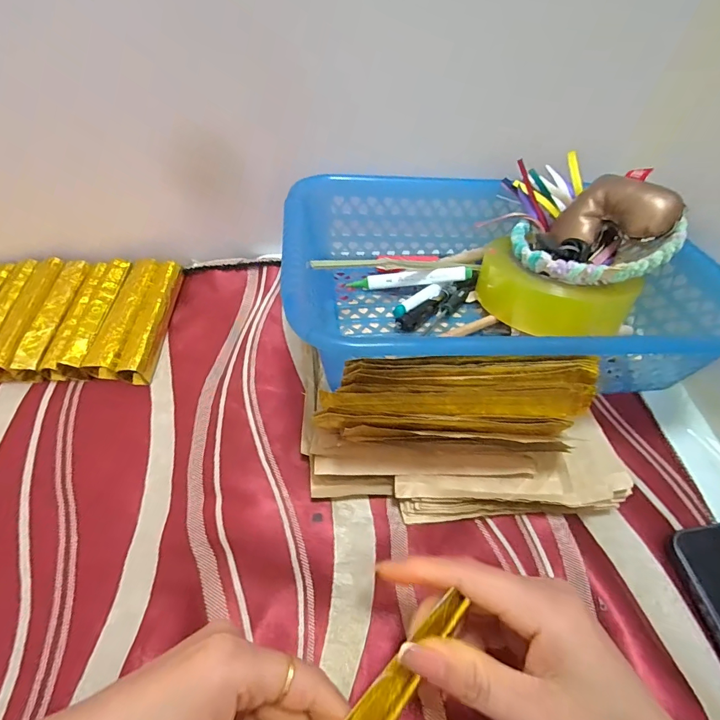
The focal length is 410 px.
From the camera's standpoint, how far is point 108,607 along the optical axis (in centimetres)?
24.5

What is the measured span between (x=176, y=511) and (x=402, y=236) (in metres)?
0.311

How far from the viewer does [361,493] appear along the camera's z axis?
286 mm

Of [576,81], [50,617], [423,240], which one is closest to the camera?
[50,617]

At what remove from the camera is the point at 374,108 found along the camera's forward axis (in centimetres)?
52.9

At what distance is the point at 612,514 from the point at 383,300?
0.240m

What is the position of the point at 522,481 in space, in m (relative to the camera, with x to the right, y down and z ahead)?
(0.110, 0.082, 0.279)

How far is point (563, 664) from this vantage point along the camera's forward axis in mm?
158

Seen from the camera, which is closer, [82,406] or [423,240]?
[82,406]

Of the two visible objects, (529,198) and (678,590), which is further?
(529,198)

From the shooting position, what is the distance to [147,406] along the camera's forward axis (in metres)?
0.330

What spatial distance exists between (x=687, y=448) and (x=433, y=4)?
0.546 m

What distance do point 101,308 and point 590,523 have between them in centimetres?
42.2

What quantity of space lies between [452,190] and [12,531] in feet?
1.437

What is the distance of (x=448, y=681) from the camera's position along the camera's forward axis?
16.1 centimetres

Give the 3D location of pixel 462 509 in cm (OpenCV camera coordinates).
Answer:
(6.7, 9.8, 27.1)

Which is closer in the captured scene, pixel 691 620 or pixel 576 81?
pixel 691 620

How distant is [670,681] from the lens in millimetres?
224

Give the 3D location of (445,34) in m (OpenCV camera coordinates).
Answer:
(0.103, -0.391, 0.497)

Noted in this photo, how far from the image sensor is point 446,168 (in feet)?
1.793

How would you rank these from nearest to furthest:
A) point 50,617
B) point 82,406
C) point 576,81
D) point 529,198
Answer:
point 50,617 < point 82,406 < point 529,198 < point 576,81

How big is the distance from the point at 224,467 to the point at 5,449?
16.8 cm

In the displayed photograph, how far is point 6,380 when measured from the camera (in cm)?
33.7
